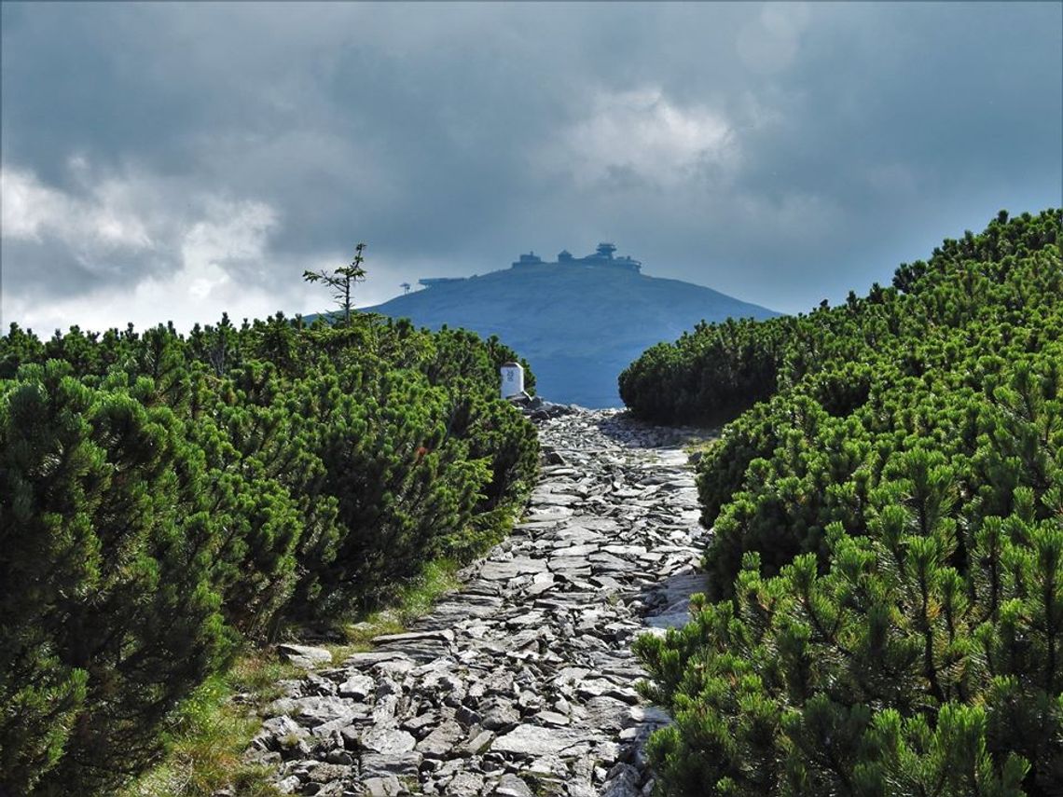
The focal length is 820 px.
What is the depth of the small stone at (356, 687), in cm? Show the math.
Edge pixels: (338, 687), (374, 687)
Real size: about 30.0 cm
Apparent size = 374 - 338 = 36 px
Depth = focal length * real size / apparent size = 820 * 30.0 / 36 = 683.3 cm
